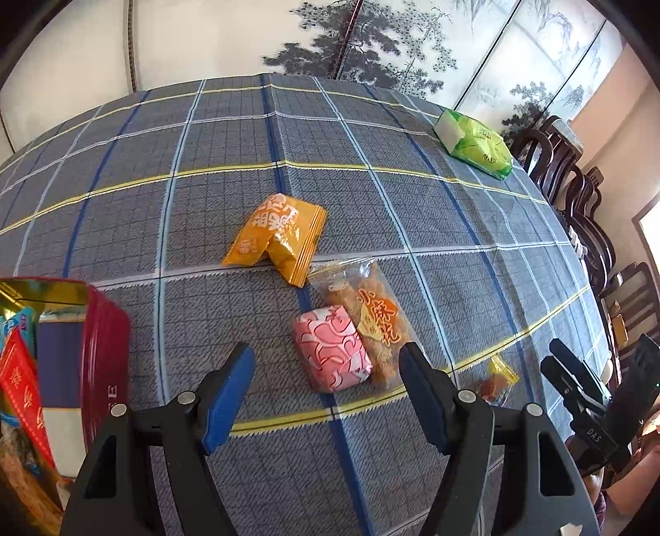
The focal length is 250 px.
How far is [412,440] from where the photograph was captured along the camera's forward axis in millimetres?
149

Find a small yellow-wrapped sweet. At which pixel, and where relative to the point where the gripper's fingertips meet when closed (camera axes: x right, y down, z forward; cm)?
[497,379], offset (13.9, 4.6, 3.2)

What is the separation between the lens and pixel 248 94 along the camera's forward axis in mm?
295

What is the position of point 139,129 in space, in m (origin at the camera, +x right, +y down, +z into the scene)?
(-0.249, -0.200, 0.219)

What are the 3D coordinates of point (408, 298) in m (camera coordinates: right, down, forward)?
(0.065, 0.014, 0.200)

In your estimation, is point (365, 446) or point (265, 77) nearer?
point (365, 446)

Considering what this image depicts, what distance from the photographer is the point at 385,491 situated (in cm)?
12.7

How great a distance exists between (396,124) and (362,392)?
383 mm

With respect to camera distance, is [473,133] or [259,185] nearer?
[259,185]

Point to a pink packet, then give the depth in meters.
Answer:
(332, 349), 0.141 meters

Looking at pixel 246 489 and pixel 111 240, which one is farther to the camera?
pixel 111 240

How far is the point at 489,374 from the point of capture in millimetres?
170

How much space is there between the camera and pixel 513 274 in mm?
254

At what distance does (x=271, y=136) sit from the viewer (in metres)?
0.251

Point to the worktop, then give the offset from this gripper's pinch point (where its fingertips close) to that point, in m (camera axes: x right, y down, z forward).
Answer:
(413, 206), offset (0.090, -0.114, 0.121)

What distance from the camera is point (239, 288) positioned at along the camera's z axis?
0.169 m

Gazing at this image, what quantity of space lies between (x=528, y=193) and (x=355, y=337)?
53.4 centimetres

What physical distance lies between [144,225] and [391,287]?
0.213m

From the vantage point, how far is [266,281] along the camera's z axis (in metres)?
0.177

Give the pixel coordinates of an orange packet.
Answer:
[279, 239]

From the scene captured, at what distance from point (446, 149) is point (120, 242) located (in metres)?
0.451
